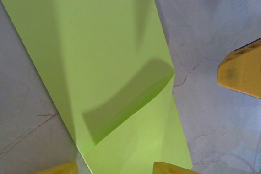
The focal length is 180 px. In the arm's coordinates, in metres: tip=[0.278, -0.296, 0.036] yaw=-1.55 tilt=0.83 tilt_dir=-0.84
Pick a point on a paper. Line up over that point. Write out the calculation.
Paper: pixel (107, 48)
Where the gripper would land: (97, 165)
Error right in the image: about 0.006 m
Error up in the image: about 0.070 m
Image right, in the arm's axes = (cos(yaw), sin(yaw)) = (cos(-1.55), sin(-1.55)) = (0.021, -1.000)
Image up, in the arm's axes = (-sin(yaw), cos(yaw)) = (1.000, 0.021)
Move = error right * image right + error up * image up = 0.006 * (0.021, -1.000) + 0.070 * (1.000, 0.021) = (0.070, -0.005) m
Target = tip + move = (0.278, -0.296) + (0.070, -0.005) = (0.348, -0.301) m
Length of the move = sqrt(0.070^2 + (-0.005)^2) = 0.070 m
Lined up before moving (within 0.02 m)? 0.070 >= 0.02, so no
